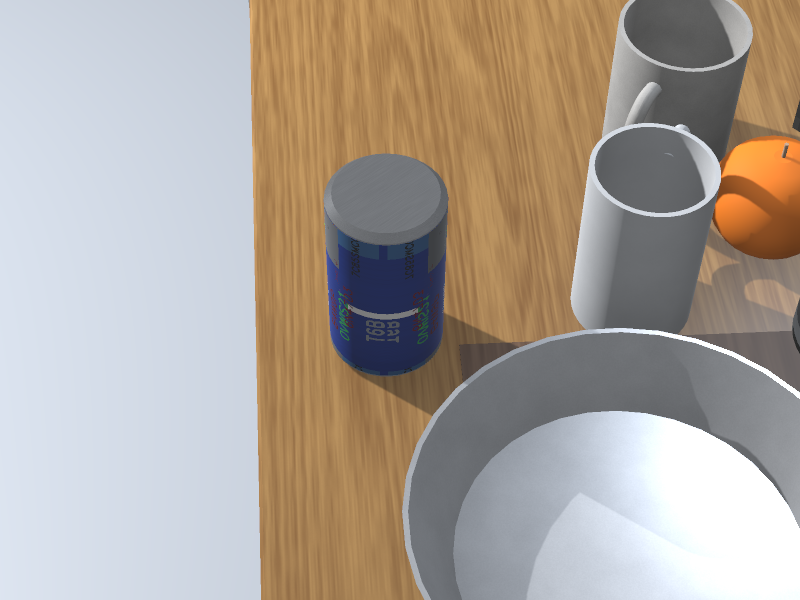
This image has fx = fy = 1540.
Let me check the distance from the mug at (637, 246) to the can at (386, 262). Use cm. No need to be exact.
Approximately 14 centimetres.
Estimate the distance from the camera to the mug at (637, 246). Use cm. No need to be exact.
It's roughly 84 centimetres from the lens.
From the camera, how far is the can at (386, 262)? Use cm. No need to be exact.
Its depth is about 81 centimetres.
What's the depth of pixel (568, 540) in this frame? Use cm. No need to be exact.
The depth is 81 centimetres.
Identify whichever of pixel (747, 189) and pixel (782, 87) lies farther from the camera.
Pixel (782, 87) is further.
Say which is nearer to the lens: pixel (409, 424) or pixel (133, 12).
I'd say pixel (409, 424).
